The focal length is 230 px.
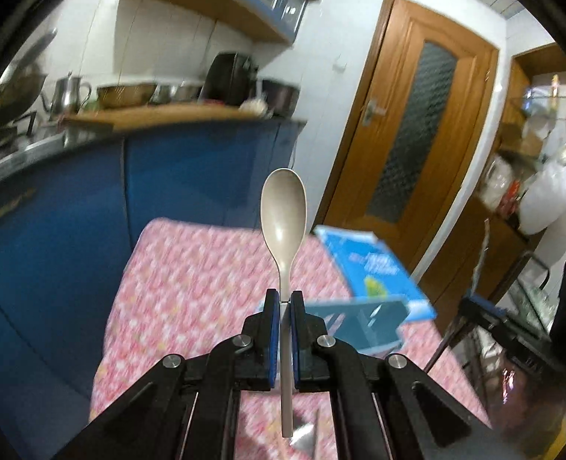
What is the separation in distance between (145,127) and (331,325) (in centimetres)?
50.7

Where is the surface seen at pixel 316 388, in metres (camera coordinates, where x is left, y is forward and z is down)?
(-0.011, 0.062, 0.052)

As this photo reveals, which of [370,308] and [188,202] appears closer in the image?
[370,308]

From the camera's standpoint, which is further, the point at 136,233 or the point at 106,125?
the point at 136,233

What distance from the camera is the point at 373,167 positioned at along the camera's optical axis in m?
1.298

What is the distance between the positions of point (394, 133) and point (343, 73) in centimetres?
50.5

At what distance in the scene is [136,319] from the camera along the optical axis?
240 millimetres

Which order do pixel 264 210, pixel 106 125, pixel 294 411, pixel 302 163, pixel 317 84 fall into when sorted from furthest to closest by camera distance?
pixel 302 163
pixel 317 84
pixel 106 125
pixel 294 411
pixel 264 210

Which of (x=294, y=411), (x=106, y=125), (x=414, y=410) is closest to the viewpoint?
(x=414, y=410)

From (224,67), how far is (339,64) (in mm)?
766

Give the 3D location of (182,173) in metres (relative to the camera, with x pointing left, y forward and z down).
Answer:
(0.284, 0.586, -0.160)

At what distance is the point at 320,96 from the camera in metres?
1.292

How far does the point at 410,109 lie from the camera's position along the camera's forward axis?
1.079 m

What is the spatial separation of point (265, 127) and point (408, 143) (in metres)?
0.878

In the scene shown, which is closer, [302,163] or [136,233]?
[136,233]

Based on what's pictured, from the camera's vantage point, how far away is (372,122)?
1.165 m

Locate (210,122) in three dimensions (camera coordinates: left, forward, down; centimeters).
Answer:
(21.2, 59.8, -31.8)

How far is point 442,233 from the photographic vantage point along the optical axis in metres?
1.316

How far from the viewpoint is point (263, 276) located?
0.392 m

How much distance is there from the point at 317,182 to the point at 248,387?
1.566 m

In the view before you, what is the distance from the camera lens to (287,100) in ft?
3.867

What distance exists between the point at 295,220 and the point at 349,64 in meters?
1.508

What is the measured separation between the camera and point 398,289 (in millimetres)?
439
